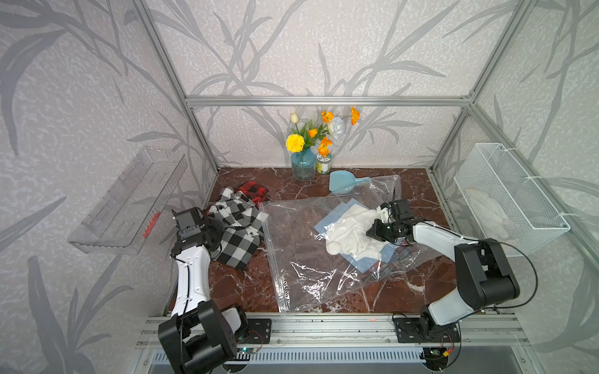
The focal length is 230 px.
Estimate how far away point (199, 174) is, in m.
1.123
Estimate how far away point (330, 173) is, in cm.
120.3
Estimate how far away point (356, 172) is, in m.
1.222
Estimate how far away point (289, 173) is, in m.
1.215
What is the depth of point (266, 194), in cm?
111.8
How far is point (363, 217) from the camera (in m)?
0.982
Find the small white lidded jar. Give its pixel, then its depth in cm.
(323, 167), 117.5 cm
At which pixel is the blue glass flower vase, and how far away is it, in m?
(304, 169), 1.100 m
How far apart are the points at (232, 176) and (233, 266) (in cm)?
49.9
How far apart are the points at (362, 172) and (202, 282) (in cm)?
93.1
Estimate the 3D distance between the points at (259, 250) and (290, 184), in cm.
36.7
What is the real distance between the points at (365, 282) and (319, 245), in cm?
21.7
